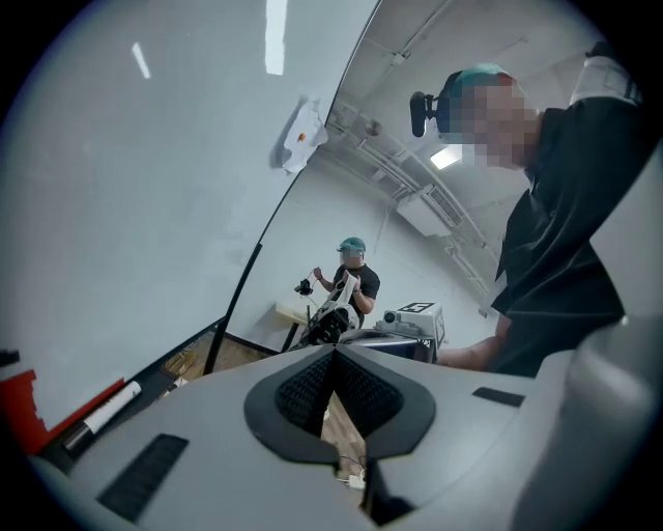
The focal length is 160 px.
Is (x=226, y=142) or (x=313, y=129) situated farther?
(x=313, y=129)

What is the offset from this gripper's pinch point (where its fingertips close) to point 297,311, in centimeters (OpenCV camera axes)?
(-44.8, 54.1, 191.9)

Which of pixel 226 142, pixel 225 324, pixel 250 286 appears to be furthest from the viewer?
pixel 250 286

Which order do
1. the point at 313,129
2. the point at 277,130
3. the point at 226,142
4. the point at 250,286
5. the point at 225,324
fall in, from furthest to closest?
the point at 250,286
the point at 225,324
the point at 313,129
the point at 277,130
the point at 226,142

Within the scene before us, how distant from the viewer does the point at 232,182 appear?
0.758 feet

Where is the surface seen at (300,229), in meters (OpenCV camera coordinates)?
(-0.415, -0.524, 2.126)

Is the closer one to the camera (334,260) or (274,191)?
(274,191)

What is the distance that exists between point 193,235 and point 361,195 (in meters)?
2.691

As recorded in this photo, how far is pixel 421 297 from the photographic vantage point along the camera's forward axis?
2808 mm

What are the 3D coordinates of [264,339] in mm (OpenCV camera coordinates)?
(-866, 951, 1862)

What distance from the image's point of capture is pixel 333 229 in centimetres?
228.6

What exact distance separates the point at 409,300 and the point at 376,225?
150.1cm

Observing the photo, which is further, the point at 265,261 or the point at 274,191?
the point at 265,261

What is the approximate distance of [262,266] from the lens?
6.301 ft

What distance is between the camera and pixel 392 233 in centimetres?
266.4

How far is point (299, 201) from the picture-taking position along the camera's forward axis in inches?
84.56

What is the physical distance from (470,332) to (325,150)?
229.12 inches

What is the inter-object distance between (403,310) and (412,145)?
2.375 meters

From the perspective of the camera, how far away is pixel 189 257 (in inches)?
8.12

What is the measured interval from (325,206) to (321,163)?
31.67 inches

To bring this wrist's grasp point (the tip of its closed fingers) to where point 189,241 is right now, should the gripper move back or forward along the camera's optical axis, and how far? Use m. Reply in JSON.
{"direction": "forward", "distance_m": 0.081}

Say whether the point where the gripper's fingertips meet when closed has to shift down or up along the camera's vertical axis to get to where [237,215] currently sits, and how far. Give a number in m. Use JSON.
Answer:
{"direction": "up", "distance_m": 0.172}

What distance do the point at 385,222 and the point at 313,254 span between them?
1449 mm

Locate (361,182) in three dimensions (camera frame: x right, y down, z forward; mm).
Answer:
(531, -1499, 2525)

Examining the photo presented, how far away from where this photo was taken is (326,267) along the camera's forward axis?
7.268ft

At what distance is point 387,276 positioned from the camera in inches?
101.05

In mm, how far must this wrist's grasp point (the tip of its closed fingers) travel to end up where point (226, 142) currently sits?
277
